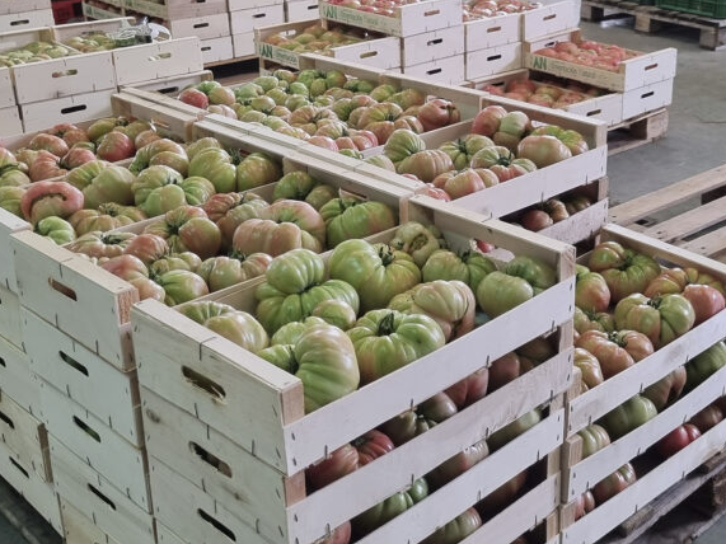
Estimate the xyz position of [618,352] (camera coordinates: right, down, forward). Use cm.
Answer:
(74, 23, 297)

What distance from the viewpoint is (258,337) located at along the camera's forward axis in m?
2.33

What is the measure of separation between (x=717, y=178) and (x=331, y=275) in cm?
357

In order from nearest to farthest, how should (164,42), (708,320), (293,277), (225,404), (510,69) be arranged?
(225,404)
(293,277)
(708,320)
(164,42)
(510,69)

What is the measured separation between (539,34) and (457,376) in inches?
200

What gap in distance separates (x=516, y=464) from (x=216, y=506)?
0.76 metres

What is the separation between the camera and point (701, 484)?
320 cm

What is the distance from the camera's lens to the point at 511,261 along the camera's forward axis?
264 cm

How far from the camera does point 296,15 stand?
333 inches

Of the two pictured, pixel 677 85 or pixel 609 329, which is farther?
pixel 677 85

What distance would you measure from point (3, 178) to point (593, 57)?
417cm

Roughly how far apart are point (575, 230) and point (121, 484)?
1.77 m

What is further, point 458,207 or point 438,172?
point 438,172

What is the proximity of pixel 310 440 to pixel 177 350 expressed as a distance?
36 centimetres

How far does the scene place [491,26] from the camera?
670cm

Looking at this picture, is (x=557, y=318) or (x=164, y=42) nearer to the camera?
(x=557, y=318)

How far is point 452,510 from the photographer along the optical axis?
2.46 metres

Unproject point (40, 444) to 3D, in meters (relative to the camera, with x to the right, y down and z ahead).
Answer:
(-0.91, 0.49, 3.05)

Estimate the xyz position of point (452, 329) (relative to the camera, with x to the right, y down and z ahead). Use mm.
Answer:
(211, 136, 2454)

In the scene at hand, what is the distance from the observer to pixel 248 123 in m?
3.65

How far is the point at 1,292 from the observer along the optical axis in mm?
2889

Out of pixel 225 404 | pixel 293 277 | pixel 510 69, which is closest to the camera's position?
pixel 225 404

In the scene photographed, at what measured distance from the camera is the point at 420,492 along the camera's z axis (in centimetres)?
242
